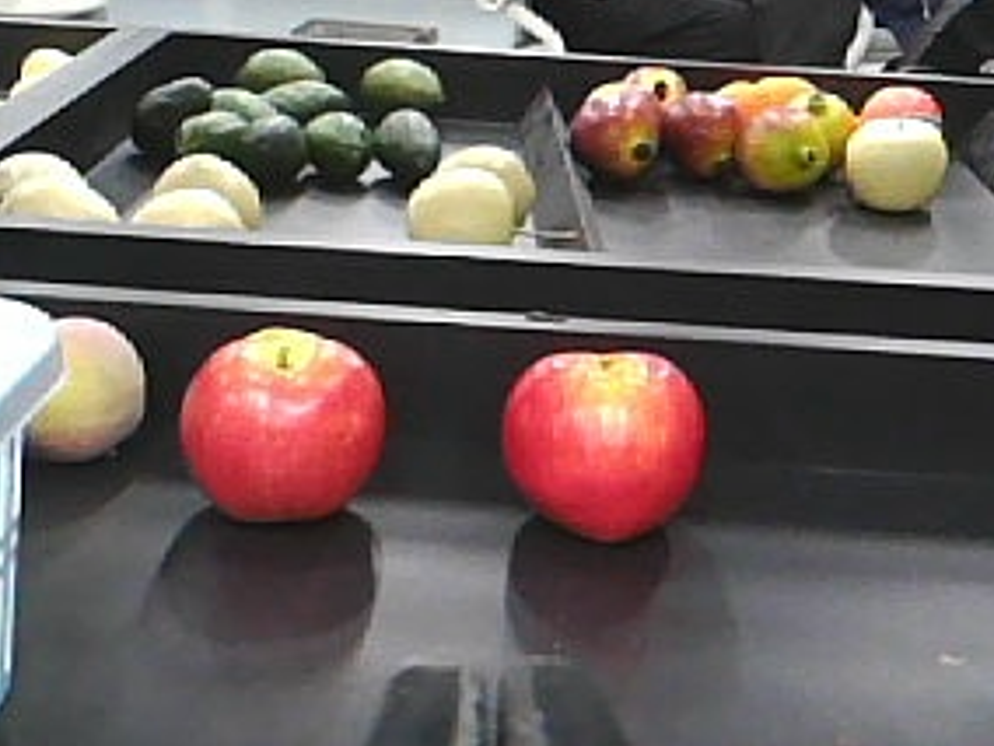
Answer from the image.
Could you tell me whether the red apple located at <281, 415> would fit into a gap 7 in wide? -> Yep.
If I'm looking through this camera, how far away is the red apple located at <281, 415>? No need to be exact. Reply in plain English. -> The z-distance from the camera to the red apple located at <281, 415> is 80 cm.
